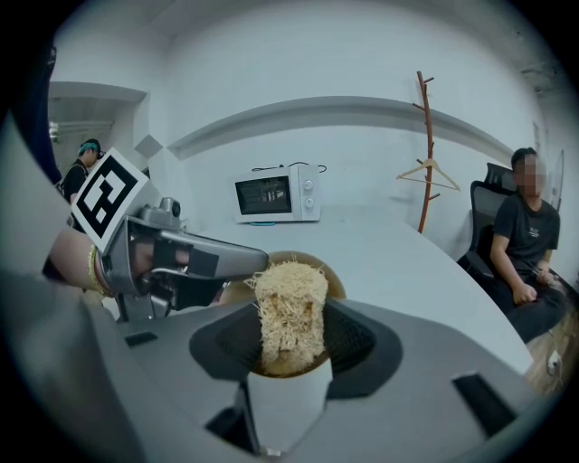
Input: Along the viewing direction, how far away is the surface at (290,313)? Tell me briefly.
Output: The surface at (290,313) sits 8.5 cm from the camera.
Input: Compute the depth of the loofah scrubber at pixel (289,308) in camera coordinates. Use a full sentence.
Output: The estimated depth of the loofah scrubber at pixel (289,308) from the camera is 8.6 cm.
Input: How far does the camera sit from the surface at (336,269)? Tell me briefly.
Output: The surface at (336,269) sits 31.4 cm from the camera.
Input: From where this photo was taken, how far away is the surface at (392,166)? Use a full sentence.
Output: From the lens, the surface at (392,166) is about 85.8 cm away.
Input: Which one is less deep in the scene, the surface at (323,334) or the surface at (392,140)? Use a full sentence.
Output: Comparing the surface at (323,334) with the surface at (392,140), the nearer to the camera is the surface at (323,334).
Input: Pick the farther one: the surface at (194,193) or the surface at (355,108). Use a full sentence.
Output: Between the surface at (194,193) and the surface at (355,108), the more distant from the lens is the surface at (194,193).
